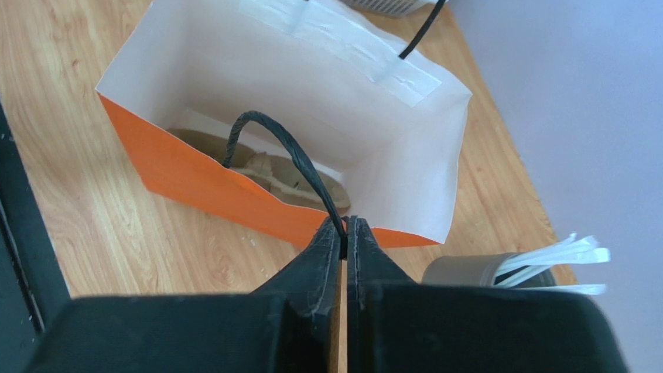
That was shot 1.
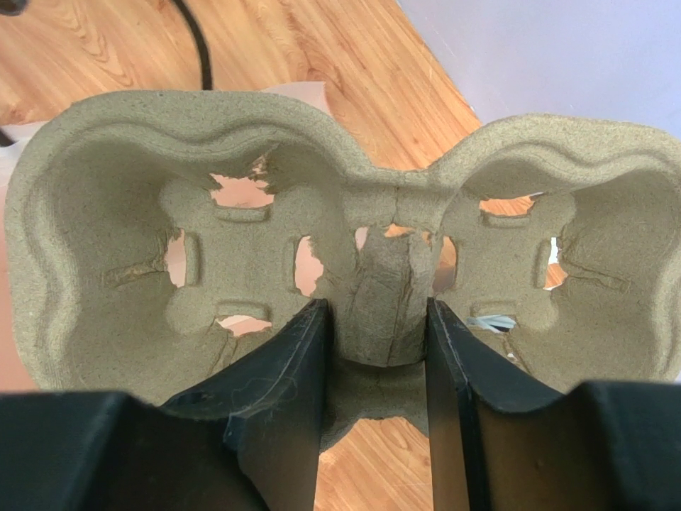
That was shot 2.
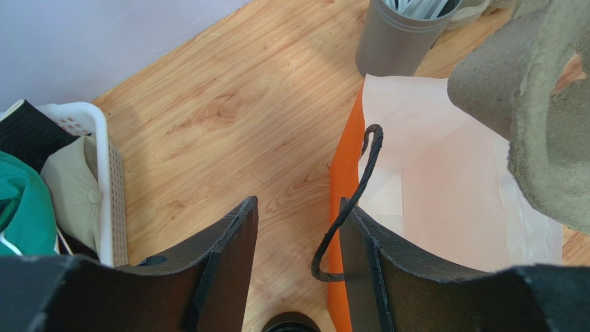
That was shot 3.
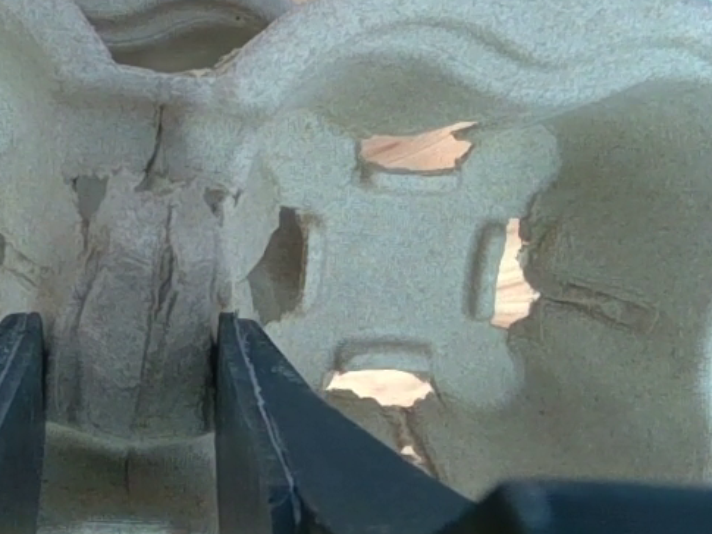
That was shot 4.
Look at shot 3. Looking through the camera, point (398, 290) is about 6.0 cm away.
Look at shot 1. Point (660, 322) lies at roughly 54.8 cm from the camera.
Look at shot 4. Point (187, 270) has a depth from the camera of 13.2 cm.
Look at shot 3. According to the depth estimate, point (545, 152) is 6.7 cm from the camera.
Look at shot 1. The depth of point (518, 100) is 63.4 cm.
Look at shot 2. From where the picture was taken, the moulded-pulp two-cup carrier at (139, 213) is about 15.1 cm away.
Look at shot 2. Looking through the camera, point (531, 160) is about 12.1 cm away.
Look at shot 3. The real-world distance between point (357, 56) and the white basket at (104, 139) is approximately 39.4 cm.
